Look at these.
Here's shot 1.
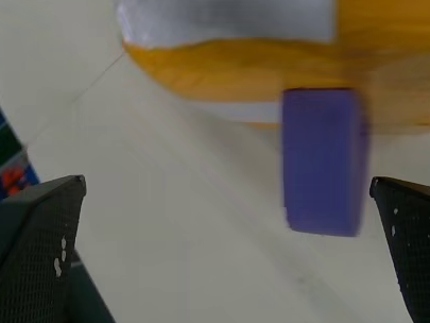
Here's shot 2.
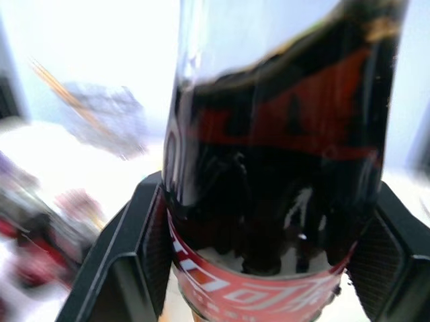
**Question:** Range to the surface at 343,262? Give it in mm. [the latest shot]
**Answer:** 62mm.

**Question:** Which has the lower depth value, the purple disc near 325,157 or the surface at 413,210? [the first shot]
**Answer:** The surface at 413,210.

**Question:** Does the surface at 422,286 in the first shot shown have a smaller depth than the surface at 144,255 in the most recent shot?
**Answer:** No.

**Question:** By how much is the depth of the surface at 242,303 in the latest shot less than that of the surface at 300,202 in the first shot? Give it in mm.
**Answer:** 75mm.

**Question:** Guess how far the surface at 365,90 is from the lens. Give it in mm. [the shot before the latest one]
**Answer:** 119mm.

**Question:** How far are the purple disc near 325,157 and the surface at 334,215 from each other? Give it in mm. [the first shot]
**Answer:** 21mm.

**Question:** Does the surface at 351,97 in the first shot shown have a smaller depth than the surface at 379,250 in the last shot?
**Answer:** No.

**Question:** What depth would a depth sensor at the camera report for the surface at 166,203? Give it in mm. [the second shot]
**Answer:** 67mm.

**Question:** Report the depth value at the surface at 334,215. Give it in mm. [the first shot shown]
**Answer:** 134mm.

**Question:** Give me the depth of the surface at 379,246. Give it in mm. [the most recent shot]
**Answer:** 62mm.

